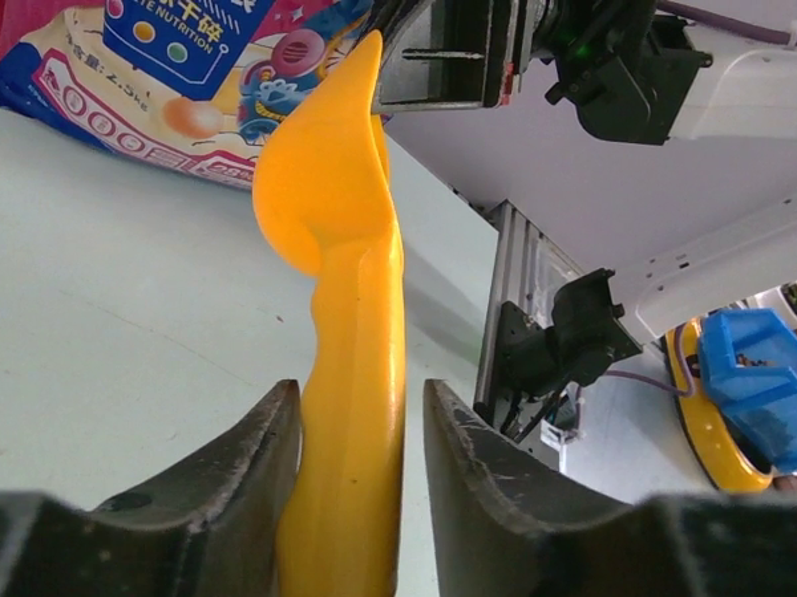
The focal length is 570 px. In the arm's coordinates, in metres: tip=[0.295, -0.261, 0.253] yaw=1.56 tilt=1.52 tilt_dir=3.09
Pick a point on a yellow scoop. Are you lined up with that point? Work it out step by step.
Yellow scoop: at (323, 195)
Where the gripper would land, going straight down: (362, 387)
Gap right in the picture ≈ -0.021 m
Gap up in the picture ≈ 0.052 m
Picture right, in the arm's axes = (cos(yaw), sin(yaw)) = (cos(1.56), sin(1.56)) = (0.011, 1.000)
Picture up, in the arm's axes = (-sin(yaw), cos(yaw)) = (-1.000, 0.011)
Move = gap right × picture right + gap up × picture up = -0.021 × (0.011, 1.000) + 0.052 × (-1.000, 0.011) = (-0.052, -0.020) m
Target = tip + move = (0.295, -0.261) + (-0.052, -0.020) = (0.243, -0.281) m
Distance to move = √((-0.052)² + (-0.020)²) = 0.056 m
Lined up (within 0.02 m)? 0.056 ≥ 0.02, so no
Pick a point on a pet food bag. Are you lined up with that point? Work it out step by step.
Pet food bag: at (170, 80)
Where the gripper would land, going straight down: (362, 387)
Gap right in the picture ≈ -0.060 m
Gap up in the picture ≈ 0.244 m
Picture right, in the arm's axes = (cos(yaw), sin(yaw)) = (cos(1.56), sin(1.56)) = (0.011, 1.000)
Picture up, in the arm's axes = (-sin(yaw), cos(yaw)) = (-1.000, 0.011)
Move = gap right × picture right + gap up × picture up = -0.060 × (0.011, 1.000) + 0.244 × (-1.000, 0.011) = (-0.245, -0.057) m
Target = tip + move = (0.295, -0.261) + (-0.245, -0.057) = (0.050, -0.318) m
Distance to move = √((-0.245)² + (-0.057)²) = 0.252 m
Lined up (within 0.02 m)? 0.252 ≥ 0.02, so no
